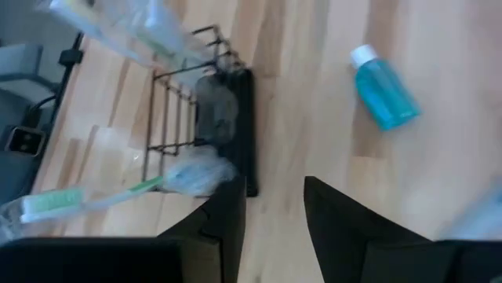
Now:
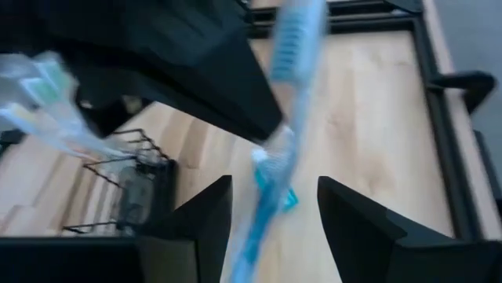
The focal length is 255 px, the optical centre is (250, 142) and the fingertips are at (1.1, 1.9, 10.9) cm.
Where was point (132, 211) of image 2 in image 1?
[219, 127]
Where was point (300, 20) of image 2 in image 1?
out of view
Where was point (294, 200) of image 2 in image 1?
[410, 113]
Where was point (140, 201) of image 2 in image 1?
[227, 116]
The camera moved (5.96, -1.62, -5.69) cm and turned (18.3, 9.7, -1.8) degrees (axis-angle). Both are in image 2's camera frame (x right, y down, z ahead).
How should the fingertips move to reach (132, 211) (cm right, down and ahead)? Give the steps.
Match in image 1: (219, 127)
Lens distortion: small
Corrected for the turn = (219, 127) rotated by (-18.3, -9.7, 1.8) degrees = (171, 209)
Disparity in x = 171 - 132 = 39 px
Pixels from centre = 171 - 250 = -79 px
Depth = (focal length * move right - pixels from centre * move ahead) / disparity = (255 * 5.96 - (-79) * (-5.69)) / 39 = (1519.8 - 449.51) / 39 = 1070.29 / 39 = 27.4 cm
Right of the camera = (x - centre x) * depth / focal length = (132 - 250) * 27.4 / 255 = -12.7 cm
Down from the camera = (y - centre y) * depth / focal length = (211 - 142) * 27.4 / 255 = 7.4 cm
Offset = (right, down, depth) - fingertips = (-12.7, 7.4, 27.4) - (1.1, 1.9, 10.9) = (-13.8, 5.5, 16.5) cm
Between the fingers? no
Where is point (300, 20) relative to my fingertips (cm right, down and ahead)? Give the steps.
Match in image 1: out of view, so can't triangulate
Depth ≈ 9.3 cm
Right of the camera = (x - centre x) * depth / focal length = (300 - 250) * 9.3 / 255 = 1.8 cm
Down from the camera = (y - centre y) * depth / focal length = (20 - 142) * 9.3 / 255 = -4.4 cm
Offset = (right, down, depth) - fingertips = (1.8, -4.4, 9.3) - (1.1, 1.9, 10.9) = (0.7, -6.3, -1.6) cm
Between the fingers? no
